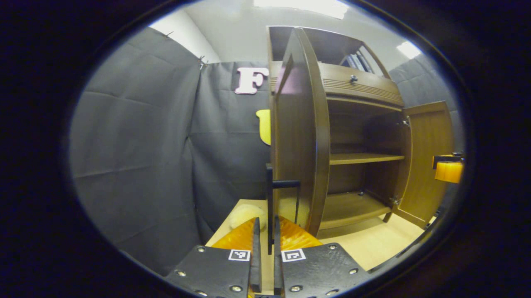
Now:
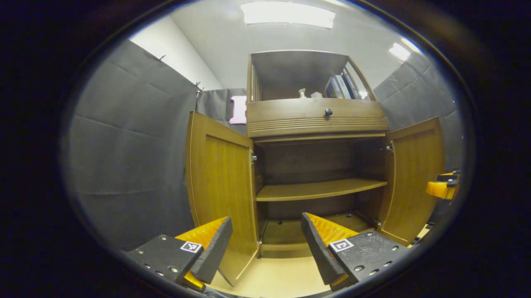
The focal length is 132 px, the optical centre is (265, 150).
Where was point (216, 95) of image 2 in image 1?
[221, 67]
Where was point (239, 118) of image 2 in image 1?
[246, 88]
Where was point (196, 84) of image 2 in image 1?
[200, 58]
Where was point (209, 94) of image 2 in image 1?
[213, 67]
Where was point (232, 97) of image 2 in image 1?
[239, 68]
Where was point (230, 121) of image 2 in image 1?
[236, 90]
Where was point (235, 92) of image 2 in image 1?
[242, 65]
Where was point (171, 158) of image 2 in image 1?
[171, 129]
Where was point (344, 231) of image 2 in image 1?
on the gripper
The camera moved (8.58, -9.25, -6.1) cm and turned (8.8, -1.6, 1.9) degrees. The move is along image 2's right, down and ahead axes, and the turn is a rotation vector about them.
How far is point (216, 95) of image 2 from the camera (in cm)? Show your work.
Same point in image 1: (221, 67)
Lens distortion: too large to triangulate
Estimated depth ~ 124.7 cm
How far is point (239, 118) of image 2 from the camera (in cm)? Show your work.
Same point in image 1: (246, 88)
Lens distortion: too large to triangulate
Estimated depth ~ 118.5 cm
